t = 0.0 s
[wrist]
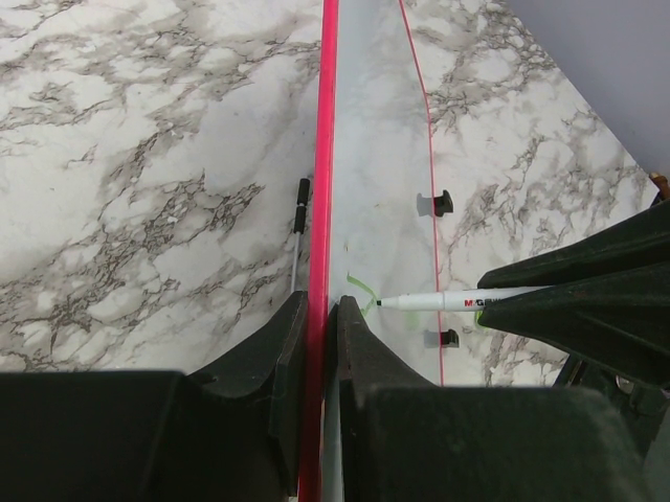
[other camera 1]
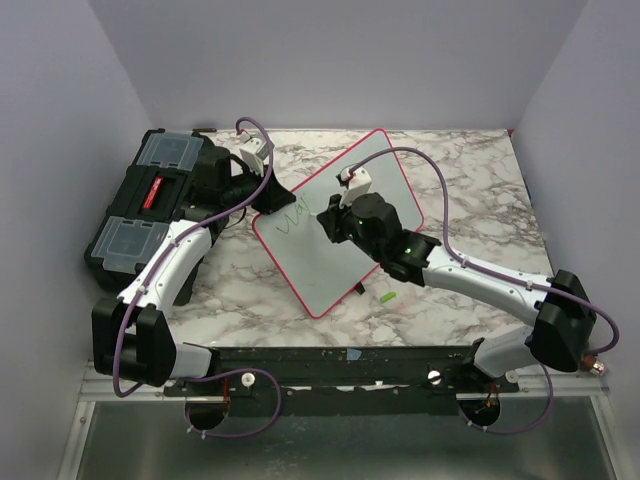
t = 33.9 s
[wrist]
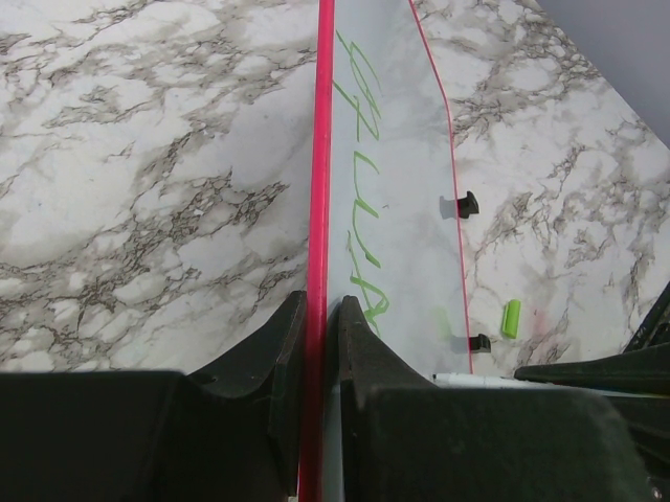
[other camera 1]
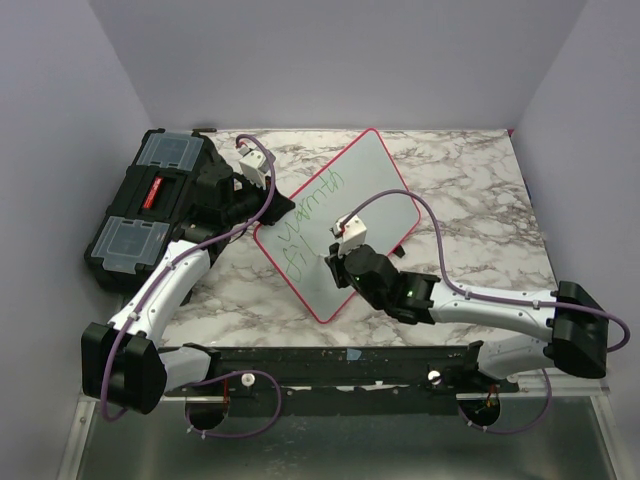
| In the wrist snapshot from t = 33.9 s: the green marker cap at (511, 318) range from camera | 17.0 inches |
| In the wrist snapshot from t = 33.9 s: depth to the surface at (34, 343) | 11.9 inches |
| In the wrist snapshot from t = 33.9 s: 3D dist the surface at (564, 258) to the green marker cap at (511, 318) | 4.9 inches |
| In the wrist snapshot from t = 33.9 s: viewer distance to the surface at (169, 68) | 16.2 inches |
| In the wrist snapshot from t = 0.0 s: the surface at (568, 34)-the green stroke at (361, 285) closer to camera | The green stroke at (361, 285) |
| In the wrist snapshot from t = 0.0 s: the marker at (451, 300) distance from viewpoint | 7.2 inches |
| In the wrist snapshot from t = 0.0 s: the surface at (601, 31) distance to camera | 24.5 inches |
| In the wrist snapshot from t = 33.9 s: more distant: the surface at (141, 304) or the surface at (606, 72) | The surface at (606, 72) |
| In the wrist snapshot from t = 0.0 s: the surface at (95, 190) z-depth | 13.4 inches |
